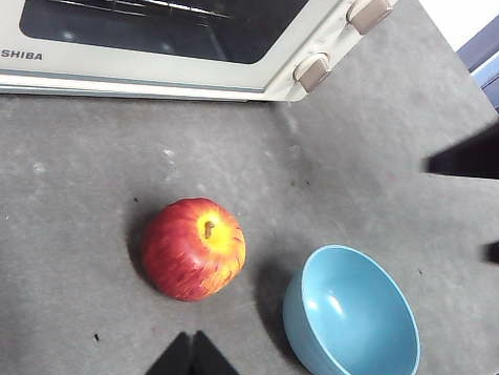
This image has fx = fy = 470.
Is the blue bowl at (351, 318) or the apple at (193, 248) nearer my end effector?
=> apple
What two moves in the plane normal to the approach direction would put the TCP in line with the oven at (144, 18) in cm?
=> 3.6 to the left, 9.3 up
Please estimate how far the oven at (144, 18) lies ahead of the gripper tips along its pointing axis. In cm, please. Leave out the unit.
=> 27.9
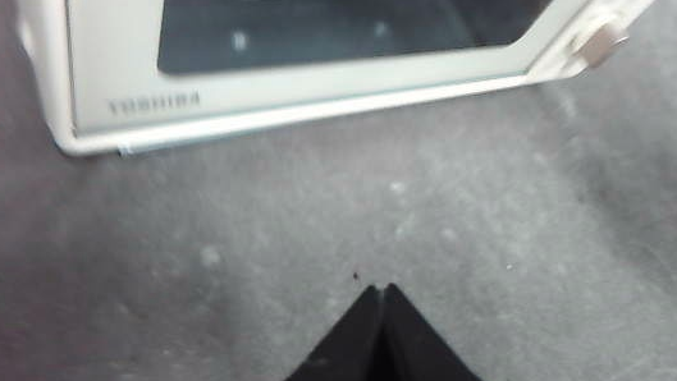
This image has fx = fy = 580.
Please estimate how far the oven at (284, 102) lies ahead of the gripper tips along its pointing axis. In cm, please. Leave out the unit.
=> 20.6
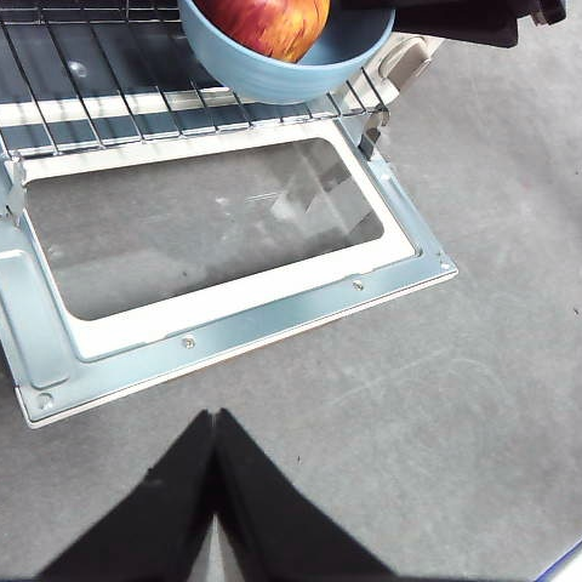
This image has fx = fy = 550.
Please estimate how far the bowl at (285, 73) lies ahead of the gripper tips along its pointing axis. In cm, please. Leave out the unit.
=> 19.9
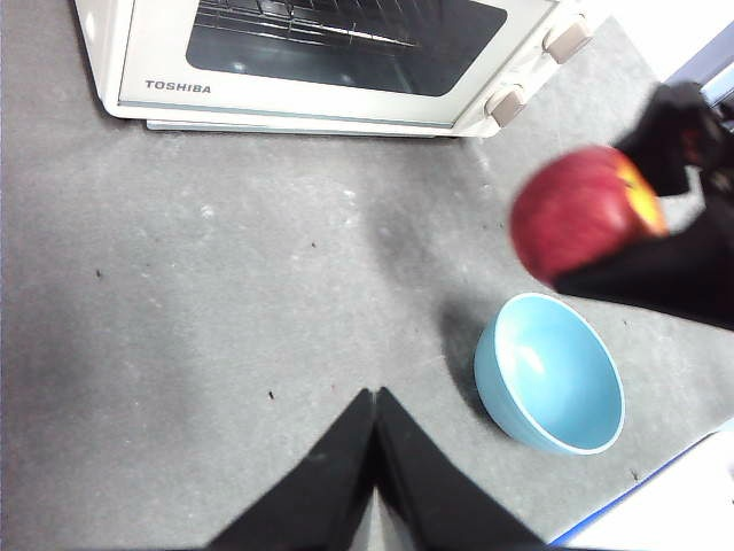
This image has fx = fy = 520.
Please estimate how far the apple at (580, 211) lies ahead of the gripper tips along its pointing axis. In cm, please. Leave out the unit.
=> 14.5
